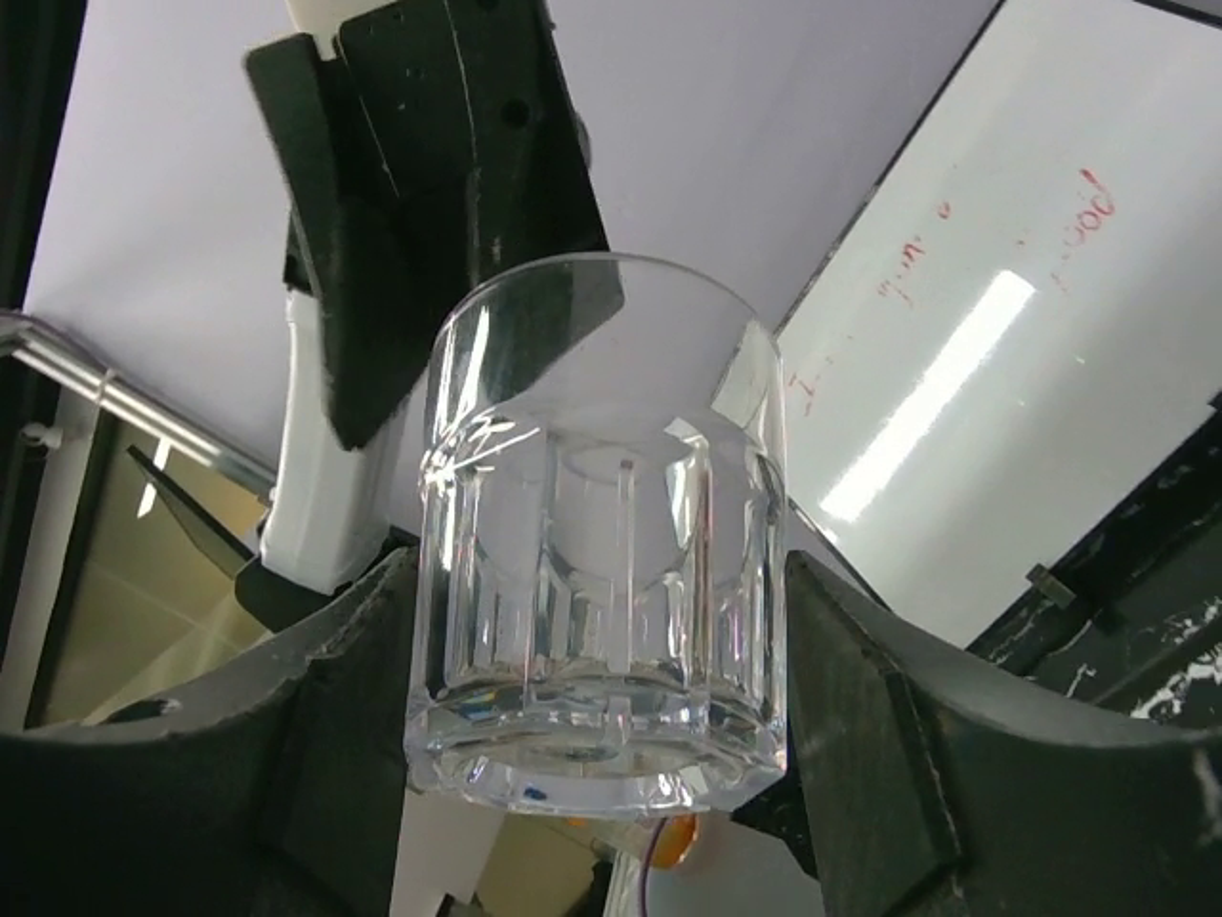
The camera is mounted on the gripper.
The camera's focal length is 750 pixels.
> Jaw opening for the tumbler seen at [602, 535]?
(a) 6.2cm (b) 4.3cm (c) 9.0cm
(a)
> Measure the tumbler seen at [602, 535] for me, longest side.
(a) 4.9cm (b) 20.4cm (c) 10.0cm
(c)
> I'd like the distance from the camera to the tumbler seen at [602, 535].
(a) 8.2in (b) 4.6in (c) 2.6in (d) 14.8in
(b)
